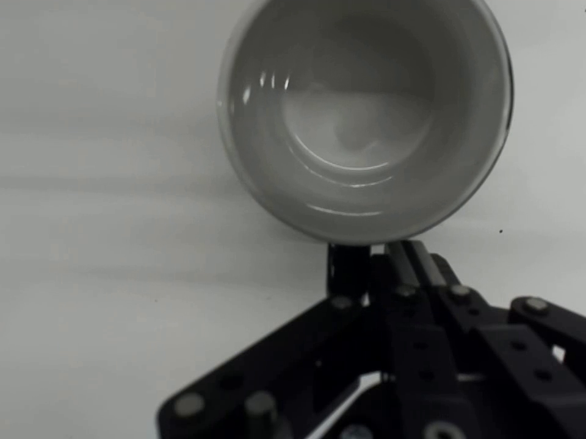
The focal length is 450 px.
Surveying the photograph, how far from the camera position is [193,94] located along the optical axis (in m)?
0.23

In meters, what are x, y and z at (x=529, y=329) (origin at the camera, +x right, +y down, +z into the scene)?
(0.056, 0.026, 0.103)

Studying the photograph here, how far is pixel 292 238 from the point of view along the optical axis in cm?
24.6

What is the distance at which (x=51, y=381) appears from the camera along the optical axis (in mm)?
305

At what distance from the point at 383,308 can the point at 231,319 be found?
0.531 feet

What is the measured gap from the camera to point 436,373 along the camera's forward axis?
87mm

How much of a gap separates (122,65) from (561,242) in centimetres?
24.3

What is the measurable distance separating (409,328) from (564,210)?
0.534 feet

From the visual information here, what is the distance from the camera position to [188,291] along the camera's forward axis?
10.52 inches

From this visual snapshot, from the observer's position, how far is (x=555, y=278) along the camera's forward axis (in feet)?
0.75

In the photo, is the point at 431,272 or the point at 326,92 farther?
the point at 326,92

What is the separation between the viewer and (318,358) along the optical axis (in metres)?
0.10

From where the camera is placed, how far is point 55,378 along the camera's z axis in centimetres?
30.4

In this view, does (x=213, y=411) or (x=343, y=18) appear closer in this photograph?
(x=213, y=411)

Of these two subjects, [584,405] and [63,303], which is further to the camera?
[63,303]

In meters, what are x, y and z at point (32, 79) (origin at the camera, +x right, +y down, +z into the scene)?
(-0.136, -0.073, 0.245)

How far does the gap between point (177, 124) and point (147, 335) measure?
0.433 feet
